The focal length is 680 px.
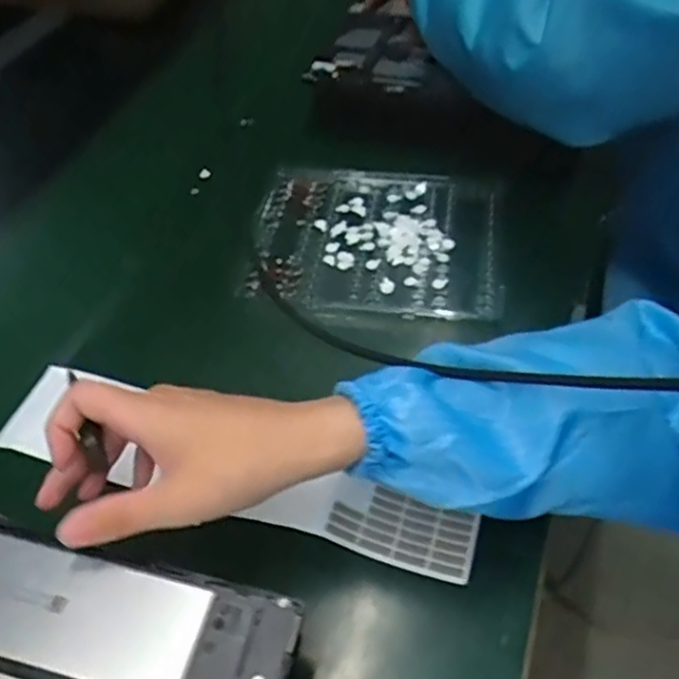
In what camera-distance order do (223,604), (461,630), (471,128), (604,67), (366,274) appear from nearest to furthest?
(223,604), (461,630), (604,67), (366,274), (471,128)

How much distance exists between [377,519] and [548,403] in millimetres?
131

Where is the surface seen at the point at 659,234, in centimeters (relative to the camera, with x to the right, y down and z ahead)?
(28.1, -9.2, 59.7)

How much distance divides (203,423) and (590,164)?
399mm

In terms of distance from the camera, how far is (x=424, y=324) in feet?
1.662

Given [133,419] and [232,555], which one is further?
[232,555]

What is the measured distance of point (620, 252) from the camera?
631 mm

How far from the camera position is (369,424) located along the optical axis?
33.1cm

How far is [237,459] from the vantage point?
33.1 cm

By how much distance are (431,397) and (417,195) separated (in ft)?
1.028

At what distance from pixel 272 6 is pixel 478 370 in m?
1.138

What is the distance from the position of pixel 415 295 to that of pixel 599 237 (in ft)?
0.694

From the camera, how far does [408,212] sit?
0.587 m

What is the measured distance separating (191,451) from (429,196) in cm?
35.2

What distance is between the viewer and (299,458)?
1.086 ft

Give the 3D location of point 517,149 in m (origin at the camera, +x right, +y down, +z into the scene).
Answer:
(0.155, -0.165, 0.589)

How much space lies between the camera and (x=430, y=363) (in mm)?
372

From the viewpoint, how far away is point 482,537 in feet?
1.292

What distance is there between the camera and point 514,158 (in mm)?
599

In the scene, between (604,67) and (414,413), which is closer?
(414,413)

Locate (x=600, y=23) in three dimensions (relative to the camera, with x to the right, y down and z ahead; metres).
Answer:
(0.166, -0.201, 0.432)

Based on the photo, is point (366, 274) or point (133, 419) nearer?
point (133, 419)

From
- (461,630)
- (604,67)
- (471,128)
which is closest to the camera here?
(461,630)
